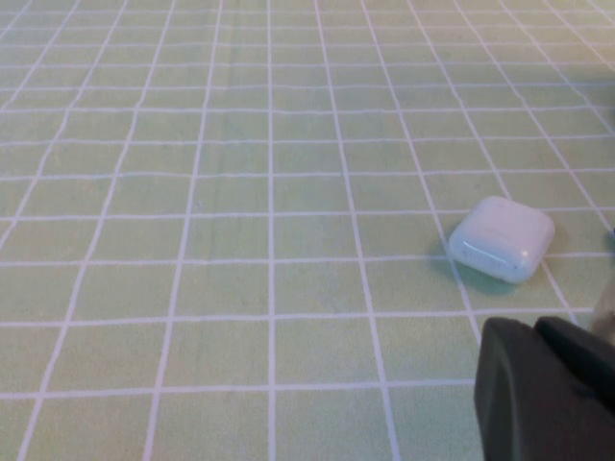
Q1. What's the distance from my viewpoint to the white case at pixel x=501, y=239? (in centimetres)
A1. 29.3 centimetres.

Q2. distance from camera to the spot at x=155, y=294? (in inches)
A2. 11.4 inches.

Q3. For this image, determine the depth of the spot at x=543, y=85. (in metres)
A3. 0.457 metres.

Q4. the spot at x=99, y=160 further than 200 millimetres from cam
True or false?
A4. True.

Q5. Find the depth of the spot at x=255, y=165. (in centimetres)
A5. 37.4 centimetres.

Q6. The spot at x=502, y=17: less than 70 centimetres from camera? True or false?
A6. True.

